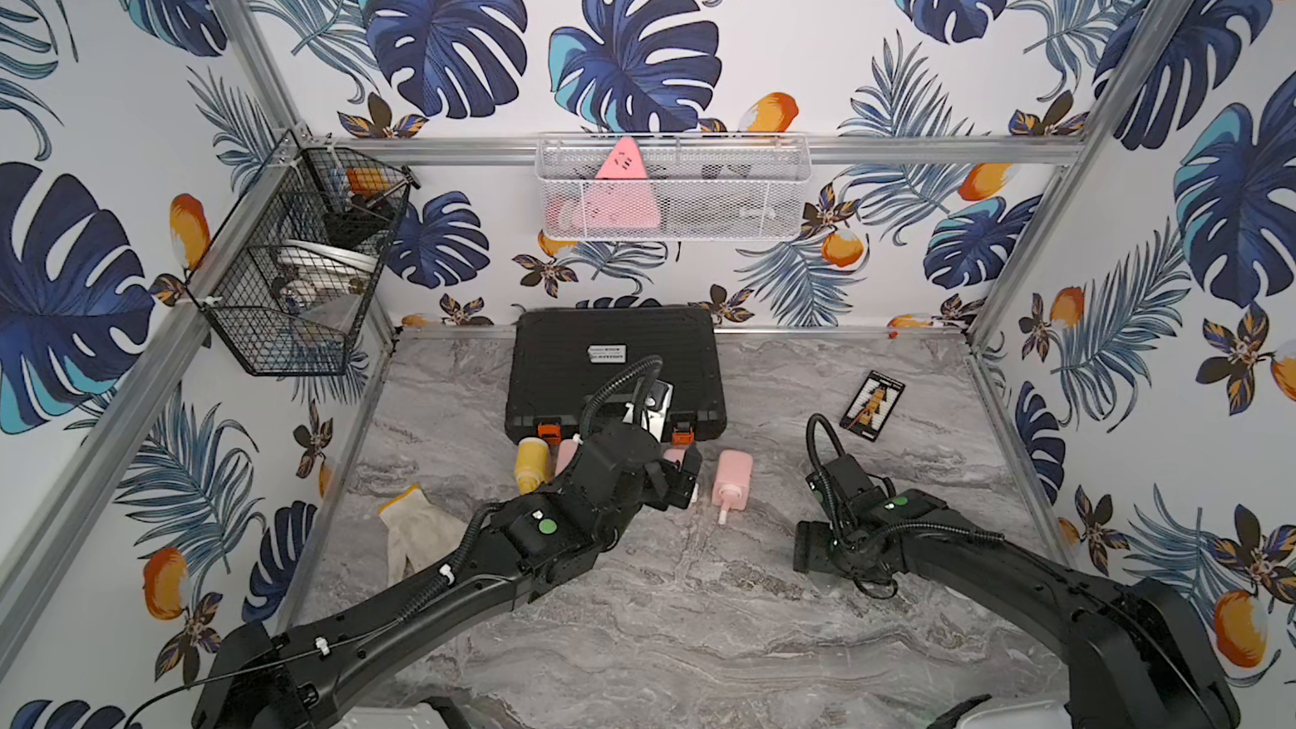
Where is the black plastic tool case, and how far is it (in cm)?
(559, 356), 110.9 cm
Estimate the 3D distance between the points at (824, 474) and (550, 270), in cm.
68.5
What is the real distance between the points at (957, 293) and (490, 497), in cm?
96.1
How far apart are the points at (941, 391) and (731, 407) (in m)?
0.396
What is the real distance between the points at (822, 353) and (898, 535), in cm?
64.9
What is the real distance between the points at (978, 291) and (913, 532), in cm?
79.2
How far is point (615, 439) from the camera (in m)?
0.564
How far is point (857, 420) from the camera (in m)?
1.063
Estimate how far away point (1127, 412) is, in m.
0.879
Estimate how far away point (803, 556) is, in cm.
82.4
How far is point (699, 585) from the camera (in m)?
0.916
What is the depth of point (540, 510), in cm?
55.8
